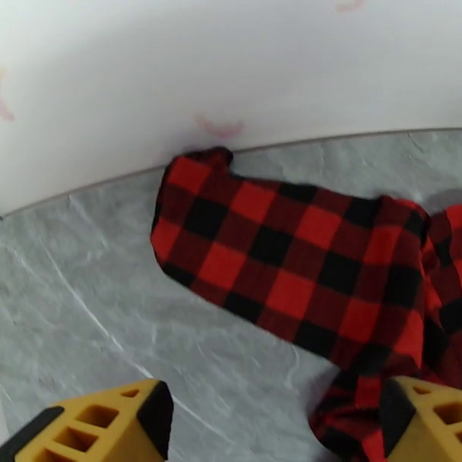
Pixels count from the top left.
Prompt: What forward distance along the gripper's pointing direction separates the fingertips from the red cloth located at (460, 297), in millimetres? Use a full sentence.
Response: The along-axis distance from the fingertips to the red cloth located at (460, 297) works out to 183 mm.

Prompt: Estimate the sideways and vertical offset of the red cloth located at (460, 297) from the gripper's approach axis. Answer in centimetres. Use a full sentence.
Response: The in-plane displacement from the gripper axis to the red cloth located at (460, 297) amounts to 20 cm right and 12 cm down.

